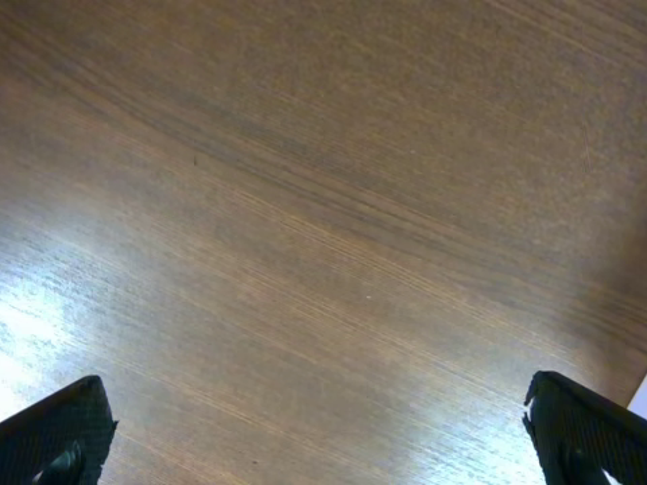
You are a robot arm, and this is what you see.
Query: I'd like the distance from the camera to pixel [593, 103].
Result: Around 280mm
Query: I'd like the distance from the camera to pixel [330, 400].
Result: Around 332mm
Query: I'd like the distance from the camera to pixel [526, 33].
Result: Around 277mm
